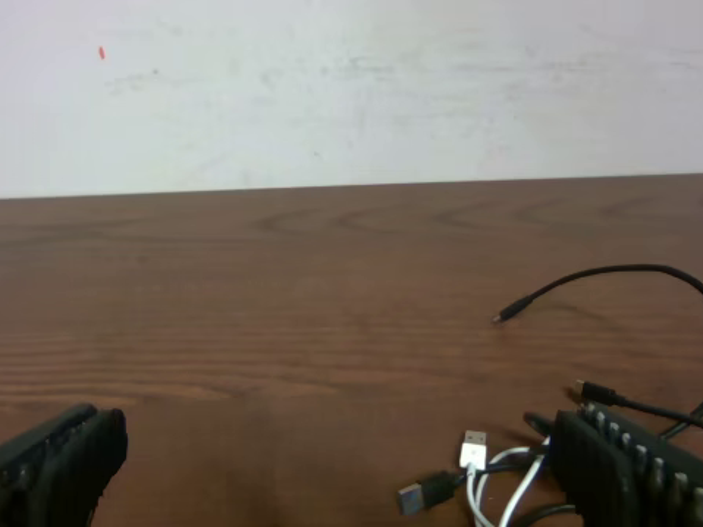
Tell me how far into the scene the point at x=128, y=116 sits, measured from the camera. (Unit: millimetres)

541 millimetres

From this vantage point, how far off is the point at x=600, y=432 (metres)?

0.081 metres

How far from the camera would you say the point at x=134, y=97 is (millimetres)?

530 millimetres

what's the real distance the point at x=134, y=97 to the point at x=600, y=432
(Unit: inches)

22.7 inches

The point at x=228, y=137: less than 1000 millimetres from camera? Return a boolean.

true

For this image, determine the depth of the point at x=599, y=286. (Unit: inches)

16.6 inches

